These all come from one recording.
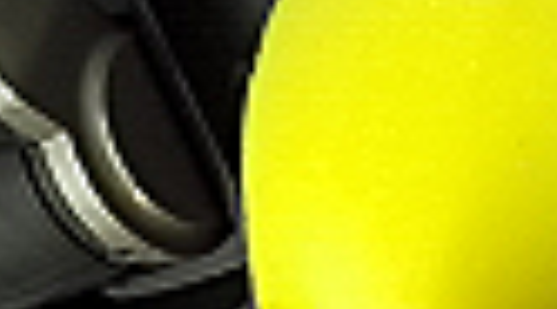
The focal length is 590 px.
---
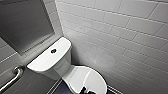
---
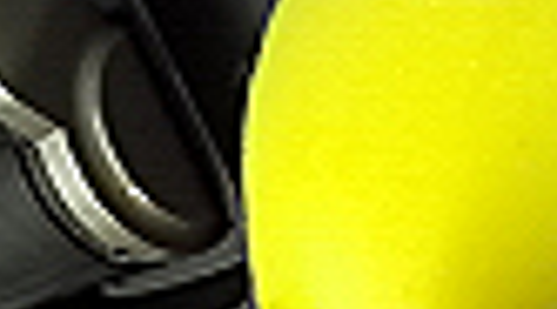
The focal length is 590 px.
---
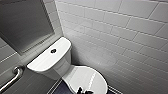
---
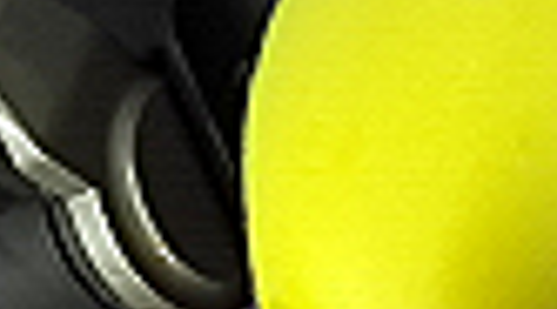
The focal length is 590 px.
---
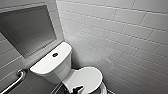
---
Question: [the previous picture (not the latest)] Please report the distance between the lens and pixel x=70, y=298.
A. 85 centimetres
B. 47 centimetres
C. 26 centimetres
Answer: C

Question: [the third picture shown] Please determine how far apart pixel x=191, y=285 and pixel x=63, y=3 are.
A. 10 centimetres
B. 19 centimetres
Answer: B

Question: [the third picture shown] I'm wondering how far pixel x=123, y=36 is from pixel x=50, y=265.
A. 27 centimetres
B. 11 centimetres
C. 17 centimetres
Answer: B

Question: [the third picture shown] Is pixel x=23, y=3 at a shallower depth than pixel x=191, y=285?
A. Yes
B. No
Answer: A

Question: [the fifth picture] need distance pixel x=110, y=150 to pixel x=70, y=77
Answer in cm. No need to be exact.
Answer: 3 centimetres

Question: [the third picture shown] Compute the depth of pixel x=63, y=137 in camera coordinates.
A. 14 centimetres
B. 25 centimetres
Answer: B

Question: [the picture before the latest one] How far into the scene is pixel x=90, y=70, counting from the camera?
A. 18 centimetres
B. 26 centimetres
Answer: B

